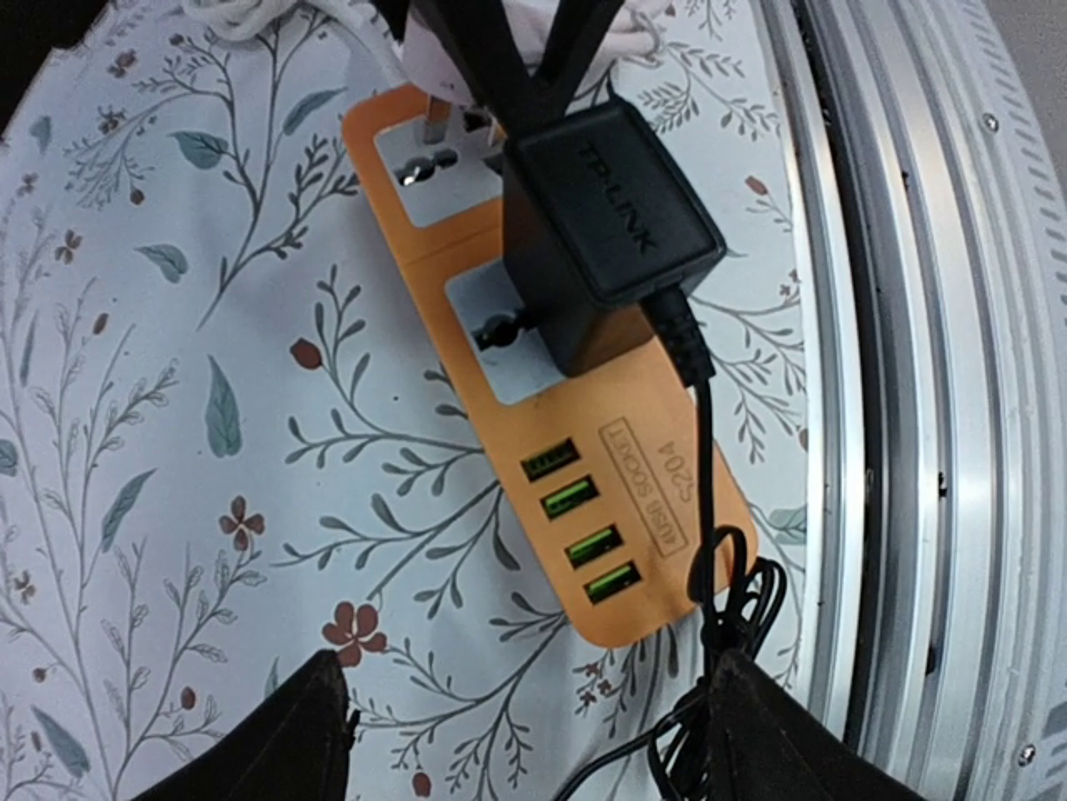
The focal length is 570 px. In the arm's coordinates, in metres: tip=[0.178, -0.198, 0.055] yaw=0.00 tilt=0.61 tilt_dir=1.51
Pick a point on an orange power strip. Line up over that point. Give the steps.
Orange power strip: pixel (594, 454)
Spot straight below the gripper: (522, 619)
Gap right in the picture ≈ 0.015 m
Gap up in the picture ≈ 0.044 m
Picture right, in the arm's axes = (cos(yaw), sin(yaw)) = (cos(0.00), sin(0.00)) = (1.000, 0.000)
Picture up, in the arm's axes = (-sin(yaw), cos(yaw)) = (0.000, 1.000)
Move = gap right * picture right + gap up * picture up = 0.015 * (1.000, 0.000) + 0.044 * (0.000, 1.000) = (0.015, 0.044) m
New position = tip + move = (0.178, -0.198) + (0.015, 0.044) = (0.193, -0.154) m
Length of the move = sqrt(0.015^2 + 0.044^2) = 0.046 m
Lined up to begin with (within 0.02 m)? 0.046 >= 0.02, so no
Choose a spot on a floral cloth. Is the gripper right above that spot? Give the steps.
Floral cloth: pixel (250, 484)
Spot straight below the gripper: (522, 619)
Gap right in the picture ≈ -0.081 m
Gap up in the picture ≈ 0.035 m
Picture right, in the arm's axes = (cos(yaw), sin(yaw)) = (cos(0.00), sin(0.00)) = (1.000, 0.000)
Picture up, in the arm's axes = (-sin(yaw), cos(yaw)) = (0.000, 1.000)
Move = gap right * picture right + gap up * picture up = -0.081 * (1.000, 0.000) + 0.035 * (0.000, 1.000) = (-0.081, 0.035) m
New position = tip + move = (0.178, -0.198) + (-0.081, 0.035) = (0.097, -0.163) m
Length of the move = sqrt((-0.081)^2 + 0.035^2) = 0.088 m
Lined up (within 0.02 m)? 0.088 >= 0.02, so no
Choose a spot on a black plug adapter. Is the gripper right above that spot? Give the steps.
Black plug adapter: pixel (609, 226)
Spot straight below the gripper: (522, 619)
Gap right in the picture ≈ 0.011 m
Gap up in the picture ≈ 0.076 m
Picture right, in the arm's axes = (cos(yaw), sin(yaw)) = (cos(0.00), sin(0.00)) = (1.000, 0.000)
Picture up, in the arm's axes = (-sin(yaw), cos(yaw)) = (0.000, 1.000)
Move = gap right * picture right + gap up * picture up = 0.011 * (1.000, 0.000) + 0.076 * (0.000, 1.000) = (0.011, 0.076) m
New position = tip + move = (0.178, -0.198) + (0.011, 0.076) = (0.189, -0.122) m
Length of the move = sqrt(0.011^2 + 0.076^2) = 0.077 m
Lined up (within 0.02 m)? 0.077 >= 0.02, so no
